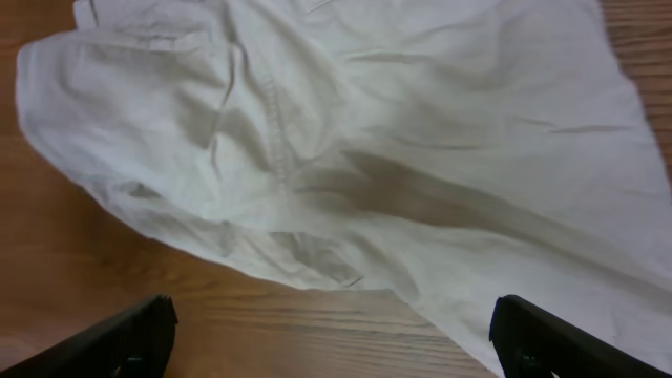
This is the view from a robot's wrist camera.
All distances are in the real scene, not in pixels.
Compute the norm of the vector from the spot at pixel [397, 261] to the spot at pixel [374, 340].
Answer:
approx. 4.0 in
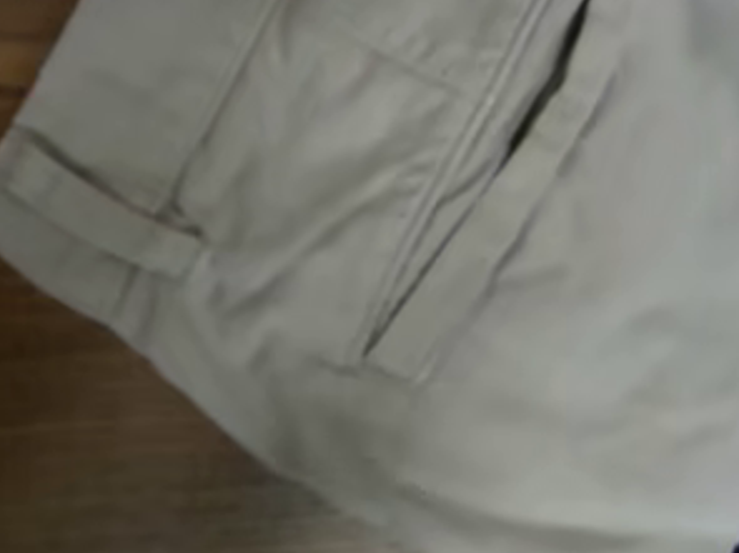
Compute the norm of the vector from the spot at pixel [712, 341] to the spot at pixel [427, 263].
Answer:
approx. 3.4 in
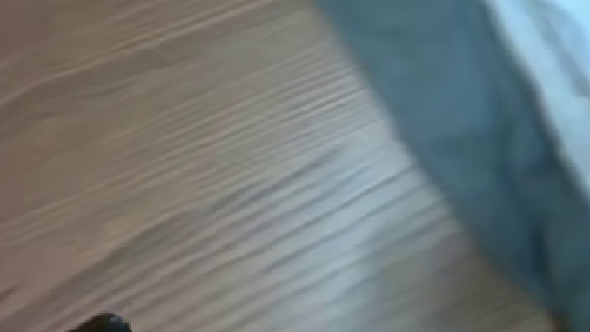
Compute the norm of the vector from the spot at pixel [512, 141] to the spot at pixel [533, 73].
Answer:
approx. 1.5 in
